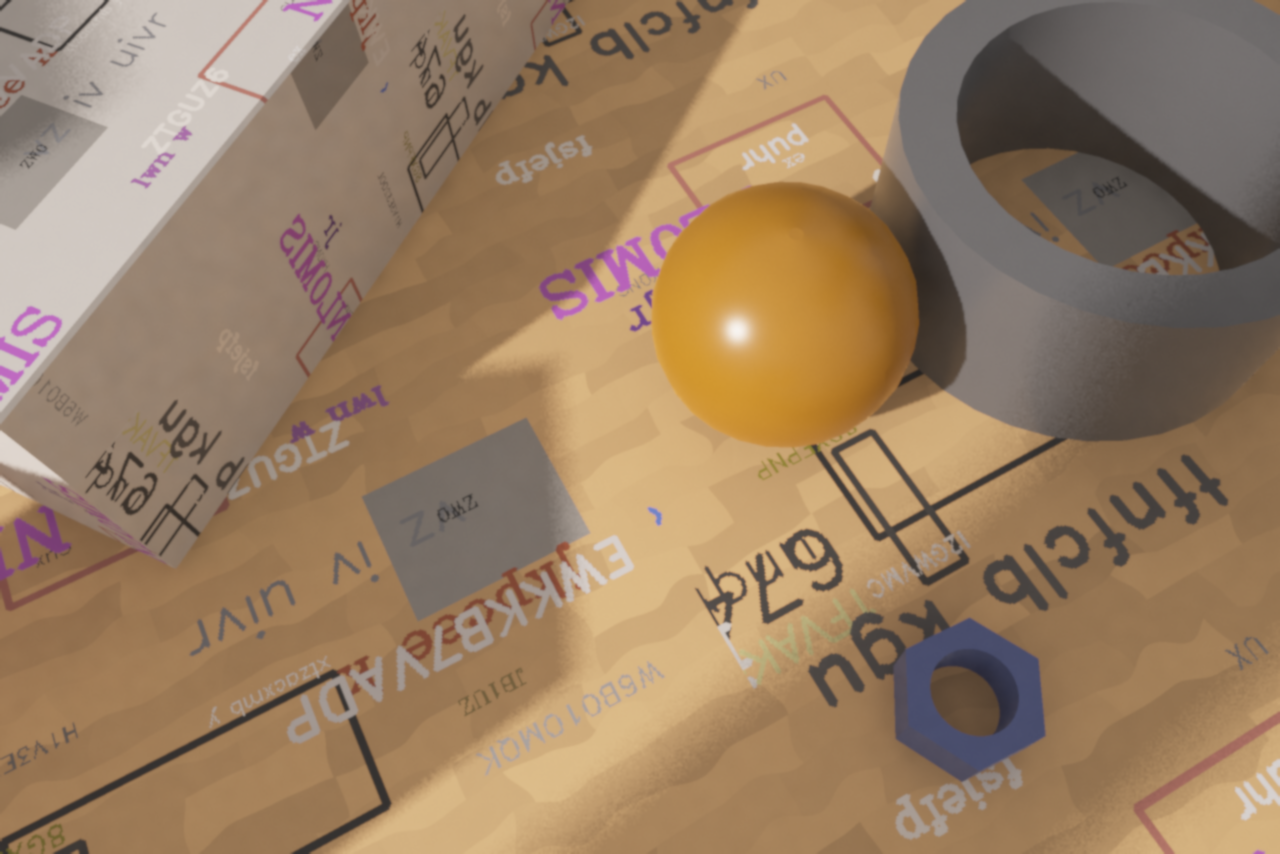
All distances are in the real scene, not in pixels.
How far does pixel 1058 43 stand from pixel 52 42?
0.728 ft

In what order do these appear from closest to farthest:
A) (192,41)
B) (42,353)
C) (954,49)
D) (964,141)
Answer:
(42,353)
(192,41)
(954,49)
(964,141)

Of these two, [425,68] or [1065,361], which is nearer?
[1065,361]

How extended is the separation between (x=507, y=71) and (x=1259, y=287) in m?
0.195

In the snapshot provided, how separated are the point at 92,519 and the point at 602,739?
0.118m

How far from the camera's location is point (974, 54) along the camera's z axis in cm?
23.1

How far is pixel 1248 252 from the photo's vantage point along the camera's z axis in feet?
0.804

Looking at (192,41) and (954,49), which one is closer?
(192,41)

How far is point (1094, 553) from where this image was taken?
227 millimetres

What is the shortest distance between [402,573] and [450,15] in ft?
0.441

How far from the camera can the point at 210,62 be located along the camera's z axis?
0.206 meters

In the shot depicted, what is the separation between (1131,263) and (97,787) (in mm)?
265

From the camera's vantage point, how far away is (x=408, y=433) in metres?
0.246

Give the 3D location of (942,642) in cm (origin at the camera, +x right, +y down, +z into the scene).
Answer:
(6.0, 4.3, 20.5)

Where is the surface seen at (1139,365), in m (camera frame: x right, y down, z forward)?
(0.101, -0.012, 0.209)

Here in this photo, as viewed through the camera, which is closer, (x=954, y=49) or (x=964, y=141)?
(x=954, y=49)

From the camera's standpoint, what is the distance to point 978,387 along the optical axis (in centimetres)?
23.6

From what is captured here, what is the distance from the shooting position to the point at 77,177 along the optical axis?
193mm

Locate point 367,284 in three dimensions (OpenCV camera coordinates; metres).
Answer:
(-0.069, -0.036, 0.262)

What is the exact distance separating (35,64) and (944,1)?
0.239 m

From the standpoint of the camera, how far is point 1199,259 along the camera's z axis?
26.1 cm

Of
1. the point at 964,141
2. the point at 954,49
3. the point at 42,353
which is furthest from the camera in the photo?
the point at 964,141

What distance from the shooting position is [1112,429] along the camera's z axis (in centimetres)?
23.4
